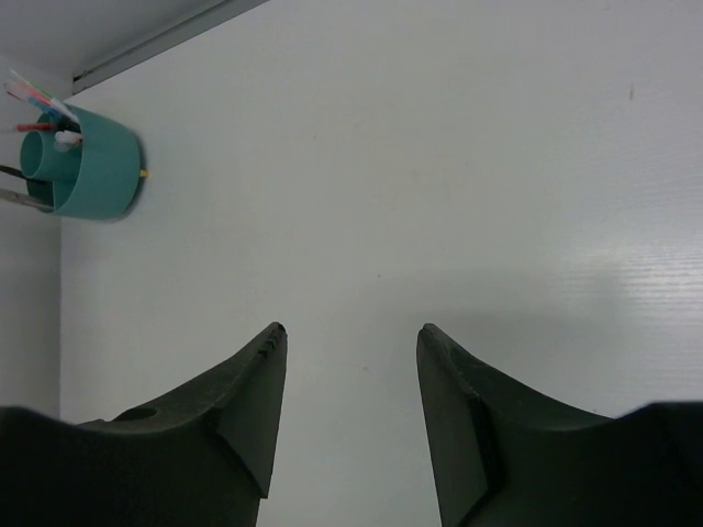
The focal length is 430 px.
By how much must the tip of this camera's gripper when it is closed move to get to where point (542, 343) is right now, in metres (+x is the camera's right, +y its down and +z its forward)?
(0.153, 0.039, 0.201)

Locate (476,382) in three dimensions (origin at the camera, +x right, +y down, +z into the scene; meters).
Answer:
(0.025, 0.025, 0.091)

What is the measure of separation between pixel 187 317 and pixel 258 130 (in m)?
0.255

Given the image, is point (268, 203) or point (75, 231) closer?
point (268, 203)

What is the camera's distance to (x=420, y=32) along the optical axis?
41.4cm

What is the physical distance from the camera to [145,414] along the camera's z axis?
73 millimetres

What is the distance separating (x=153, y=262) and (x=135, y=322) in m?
0.091

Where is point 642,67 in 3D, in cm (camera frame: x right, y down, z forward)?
(21.6, -15.0, 32.3)

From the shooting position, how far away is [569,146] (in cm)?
34.5

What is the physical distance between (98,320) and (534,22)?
685 mm

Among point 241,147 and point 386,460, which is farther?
point 241,147

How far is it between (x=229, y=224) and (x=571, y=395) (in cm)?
40.7

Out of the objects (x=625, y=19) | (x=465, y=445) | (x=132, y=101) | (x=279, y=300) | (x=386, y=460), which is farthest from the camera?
(x=132, y=101)

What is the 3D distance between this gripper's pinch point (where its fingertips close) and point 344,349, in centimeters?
29.9

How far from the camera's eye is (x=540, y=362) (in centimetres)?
34.9

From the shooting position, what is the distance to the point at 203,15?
59.5 cm

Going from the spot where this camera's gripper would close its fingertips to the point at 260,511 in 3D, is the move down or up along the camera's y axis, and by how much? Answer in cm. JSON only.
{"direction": "down", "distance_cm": 3.6}

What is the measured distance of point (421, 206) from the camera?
406 millimetres

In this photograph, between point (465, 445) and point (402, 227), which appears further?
point (402, 227)

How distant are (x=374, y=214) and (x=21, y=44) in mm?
723

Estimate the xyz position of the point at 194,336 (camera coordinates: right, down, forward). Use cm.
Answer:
(-20.7, 9.0, 55.0)

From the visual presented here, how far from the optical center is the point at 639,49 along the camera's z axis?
0.324 metres

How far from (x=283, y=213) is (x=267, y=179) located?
1.92 inches

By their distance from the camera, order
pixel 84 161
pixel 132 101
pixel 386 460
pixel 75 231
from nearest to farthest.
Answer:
pixel 386 460
pixel 84 161
pixel 132 101
pixel 75 231

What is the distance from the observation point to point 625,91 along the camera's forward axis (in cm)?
32.7

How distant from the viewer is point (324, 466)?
1.464 ft

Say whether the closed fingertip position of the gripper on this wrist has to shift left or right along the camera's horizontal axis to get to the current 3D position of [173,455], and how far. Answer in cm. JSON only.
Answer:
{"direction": "left", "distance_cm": 2.2}
